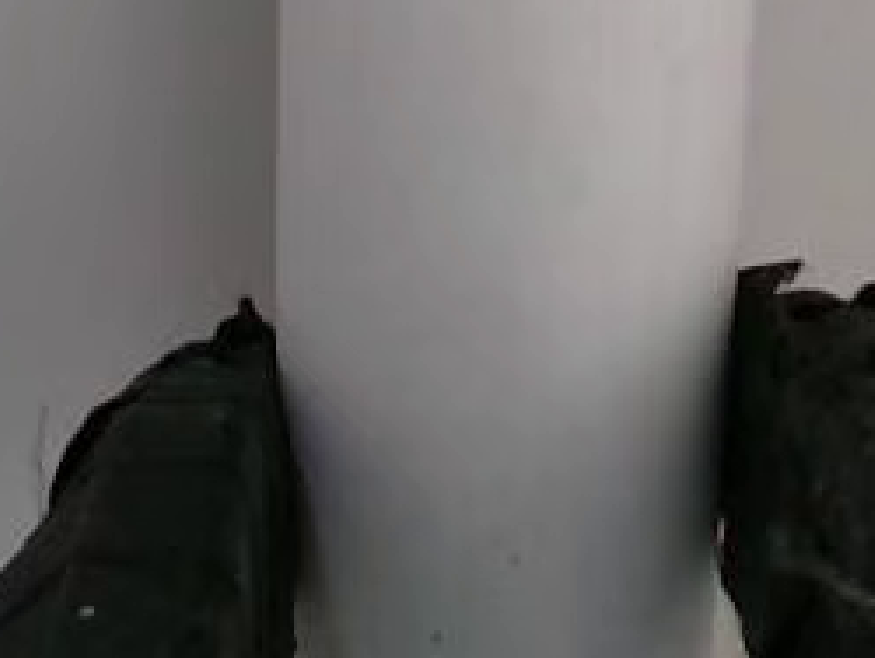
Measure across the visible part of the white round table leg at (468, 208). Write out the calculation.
True span: about 2.8 cm
Opposite edges: (277, 206), (736, 212)
Apparent span = sqrt((736 - 277)^2 + (212 - 206)^2) = 459 px
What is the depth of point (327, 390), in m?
0.089
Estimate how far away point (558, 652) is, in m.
0.088
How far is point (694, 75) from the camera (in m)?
0.082
